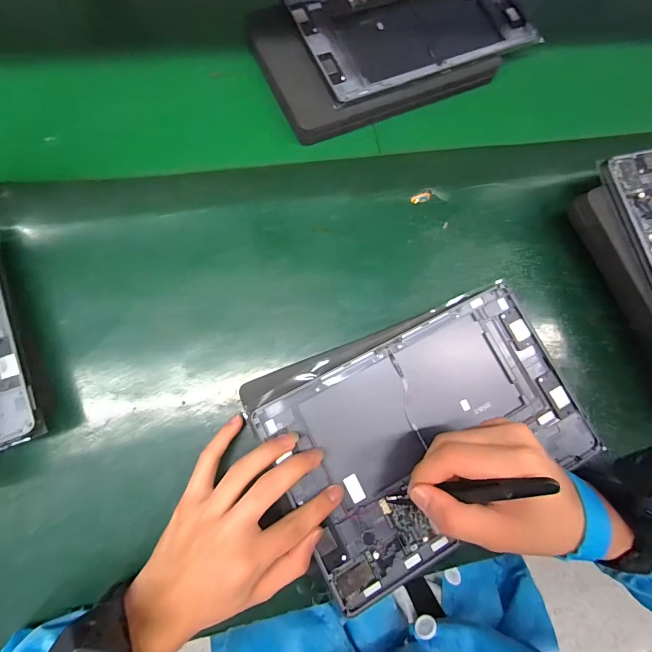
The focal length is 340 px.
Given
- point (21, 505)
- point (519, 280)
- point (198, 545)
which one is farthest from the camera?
point (519, 280)

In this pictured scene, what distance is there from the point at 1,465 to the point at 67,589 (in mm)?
115

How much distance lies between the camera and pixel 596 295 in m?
0.34

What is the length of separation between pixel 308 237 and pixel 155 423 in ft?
0.71

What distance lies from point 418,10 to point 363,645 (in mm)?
668

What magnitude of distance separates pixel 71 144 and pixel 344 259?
362 millimetres

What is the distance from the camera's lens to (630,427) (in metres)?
0.35

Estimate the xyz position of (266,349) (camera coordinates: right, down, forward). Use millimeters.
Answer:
(-54, 22, 306)

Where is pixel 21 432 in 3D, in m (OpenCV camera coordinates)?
(-0.220, 0.077, 0.245)

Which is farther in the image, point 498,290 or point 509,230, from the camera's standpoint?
point 509,230

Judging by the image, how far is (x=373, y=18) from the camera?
36.8cm

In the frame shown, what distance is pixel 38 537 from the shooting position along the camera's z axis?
268mm

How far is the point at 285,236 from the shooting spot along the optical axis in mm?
329

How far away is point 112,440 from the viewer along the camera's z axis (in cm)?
27.9

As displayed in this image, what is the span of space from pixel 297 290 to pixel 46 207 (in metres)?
0.24

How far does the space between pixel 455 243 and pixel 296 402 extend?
226 mm

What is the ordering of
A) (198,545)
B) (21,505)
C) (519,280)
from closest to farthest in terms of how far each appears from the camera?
(198,545), (21,505), (519,280)

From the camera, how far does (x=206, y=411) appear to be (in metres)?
0.29

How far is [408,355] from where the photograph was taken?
0.29 meters

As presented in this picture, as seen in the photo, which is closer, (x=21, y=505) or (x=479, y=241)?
(x=21, y=505)

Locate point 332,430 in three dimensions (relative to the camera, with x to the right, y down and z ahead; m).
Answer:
(0.005, 0.085, 0.277)

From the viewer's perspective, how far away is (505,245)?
1.161 ft
